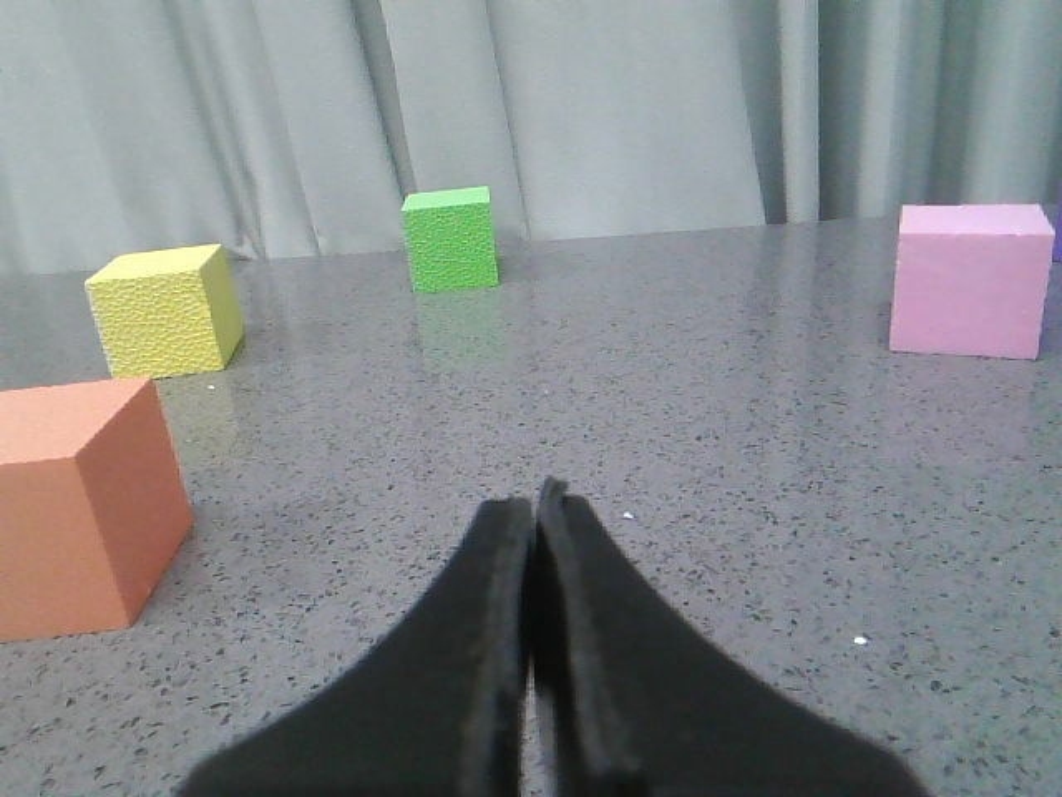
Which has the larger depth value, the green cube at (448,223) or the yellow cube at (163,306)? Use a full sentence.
In terms of distance to the camera, between the green cube at (448,223) and the yellow cube at (163,306) the larger belongs to the green cube.
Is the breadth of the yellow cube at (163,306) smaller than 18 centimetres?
Yep.
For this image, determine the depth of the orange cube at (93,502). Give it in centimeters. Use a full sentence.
The orange cube at (93,502) is at a depth of 24.3 centimetres.
